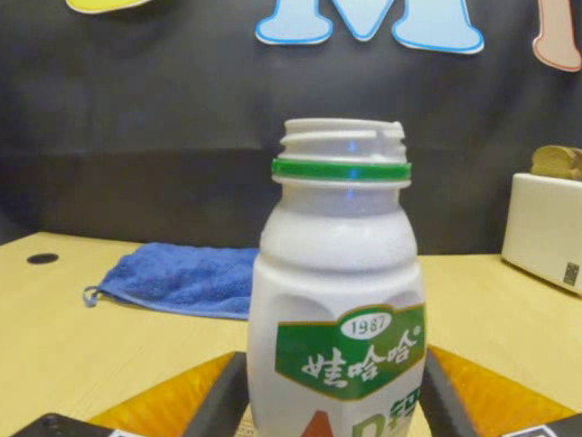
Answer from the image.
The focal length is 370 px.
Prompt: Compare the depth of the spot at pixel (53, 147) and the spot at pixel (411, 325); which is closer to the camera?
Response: the spot at pixel (411, 325)

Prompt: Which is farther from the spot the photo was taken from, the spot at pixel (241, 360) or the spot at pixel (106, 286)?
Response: the spot at pixel (106, 286)

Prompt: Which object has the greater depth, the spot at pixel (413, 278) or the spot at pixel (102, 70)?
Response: the spot at pixel (102, 70)

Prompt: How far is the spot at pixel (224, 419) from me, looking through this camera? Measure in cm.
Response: 10.9 cm

